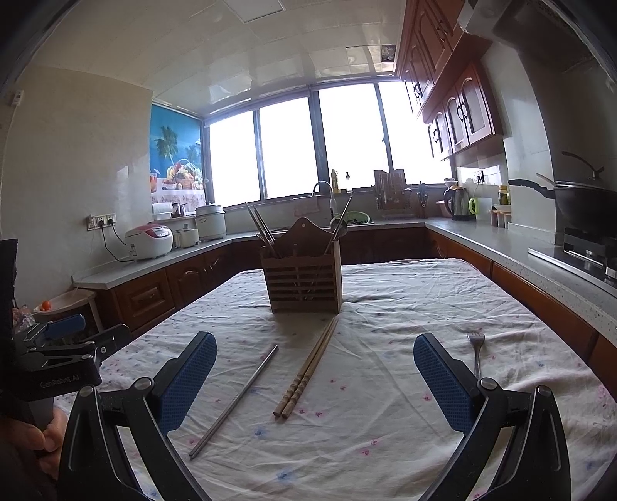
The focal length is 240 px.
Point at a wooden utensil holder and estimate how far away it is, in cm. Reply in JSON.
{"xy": [304, 279], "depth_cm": 45.1}
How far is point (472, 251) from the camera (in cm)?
72.7
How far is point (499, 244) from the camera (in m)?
0.608
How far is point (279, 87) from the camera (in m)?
1.980
